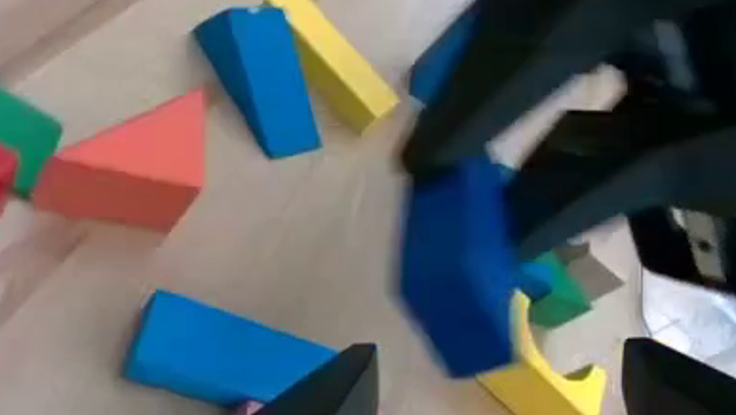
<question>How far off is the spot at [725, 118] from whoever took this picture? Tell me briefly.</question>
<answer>Looks like 14.9 cm.</answer>
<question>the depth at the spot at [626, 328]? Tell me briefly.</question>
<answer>34.8 cm or so.</answer>
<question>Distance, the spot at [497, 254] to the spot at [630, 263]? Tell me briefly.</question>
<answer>Just about 29.2 cm.</answer>
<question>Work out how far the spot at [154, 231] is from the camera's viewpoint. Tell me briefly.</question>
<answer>I'd estimate 21.7 cm.</answer>
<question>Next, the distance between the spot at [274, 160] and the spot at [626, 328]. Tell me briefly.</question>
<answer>Close to 22.8 cm.</answer>
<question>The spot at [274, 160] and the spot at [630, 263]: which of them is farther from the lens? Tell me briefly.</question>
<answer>The spot at [630, 263].</answer>
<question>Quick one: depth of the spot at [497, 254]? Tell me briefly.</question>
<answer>Roughly 12.7 cm from the viewpoint.</answer>
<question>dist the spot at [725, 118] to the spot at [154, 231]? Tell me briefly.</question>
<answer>They're about 17.8 cm apart.</answer>
